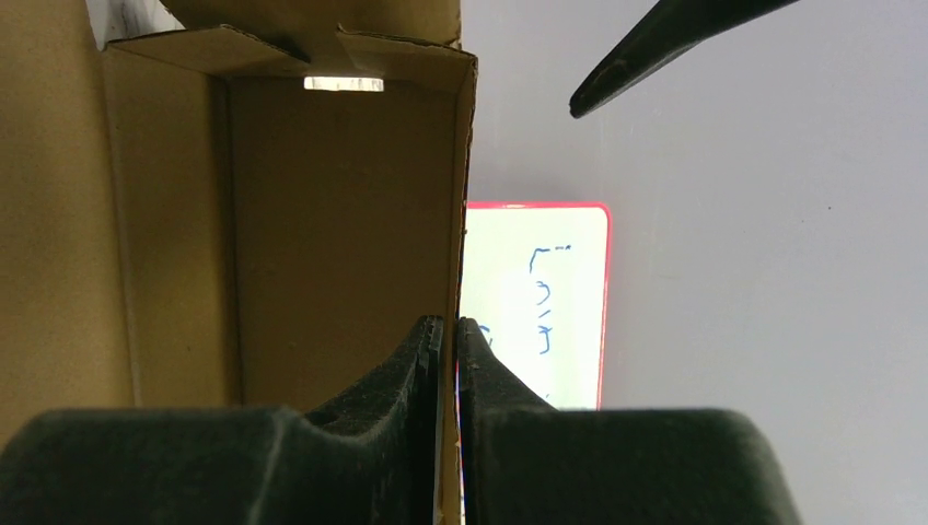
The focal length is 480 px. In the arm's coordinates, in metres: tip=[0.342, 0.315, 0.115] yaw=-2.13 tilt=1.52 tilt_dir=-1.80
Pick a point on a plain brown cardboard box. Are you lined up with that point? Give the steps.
Plain brown cardboard box: pixel (233, 205)
Spot straight below the gripper: (122, 316)
Gap right in the picture ~ 0.057 m
Gap up in the picture ~ 0.014 m
Picture right, in the arm's axes = (cos(yaw), sin(yaw)) = (cos(-2.13), sin(-2.13)) = (-0.531, -0.848)
Picture up, in the arm's axes = (-sin(yaw), cos(yaw)) = (0.848, -0.531)
Move = gap right * picture right + gap up * picture up = 0.057 * (-0.531, -0.848) + 0.014 * (0.848, -0.531) = (-0.018, -0.056) m
Goal = tip + move = (0.342, 0.315) + (-0.018, -0.056) = (0.324, 0.259) m
Length of the move = sqrt((-0.018)**2 + (-0.056)**2) = 0.059 m
Lined up (within 0.02 m)? 0.059 >= 0.02, so no
